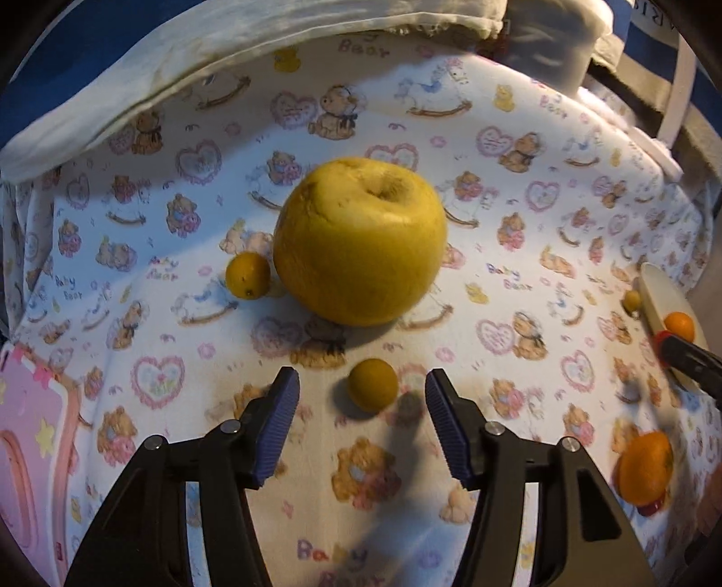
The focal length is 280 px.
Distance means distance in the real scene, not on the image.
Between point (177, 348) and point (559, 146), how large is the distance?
292 millimetres

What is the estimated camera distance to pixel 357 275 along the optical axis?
0.112 m

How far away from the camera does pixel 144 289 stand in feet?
0.506

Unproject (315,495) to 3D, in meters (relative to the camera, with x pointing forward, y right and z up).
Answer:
(0.097, -0.019, -0.083)

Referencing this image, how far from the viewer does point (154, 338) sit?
0.133 meters

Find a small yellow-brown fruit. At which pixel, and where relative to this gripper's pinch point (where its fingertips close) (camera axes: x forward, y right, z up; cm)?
[373,384], offset (-1.7, 0.6, 0.0)

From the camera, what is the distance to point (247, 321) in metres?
0.150

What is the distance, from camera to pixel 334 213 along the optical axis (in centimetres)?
10.5

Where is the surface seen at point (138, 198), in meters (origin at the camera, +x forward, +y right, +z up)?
(0.150, -0.169, 0.079)

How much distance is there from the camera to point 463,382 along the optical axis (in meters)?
0.137

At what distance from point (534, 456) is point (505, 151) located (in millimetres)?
185

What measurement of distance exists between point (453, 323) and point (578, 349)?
0.348 feet

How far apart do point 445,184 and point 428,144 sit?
0.035 metres

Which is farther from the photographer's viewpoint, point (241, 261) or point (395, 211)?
point (241, 261)

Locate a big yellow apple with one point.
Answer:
(358,241)

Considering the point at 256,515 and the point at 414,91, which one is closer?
the point at 256,515

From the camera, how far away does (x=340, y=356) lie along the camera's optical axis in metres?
0.142

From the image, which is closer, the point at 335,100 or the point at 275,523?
the point at 275,523

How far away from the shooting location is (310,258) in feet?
0.370
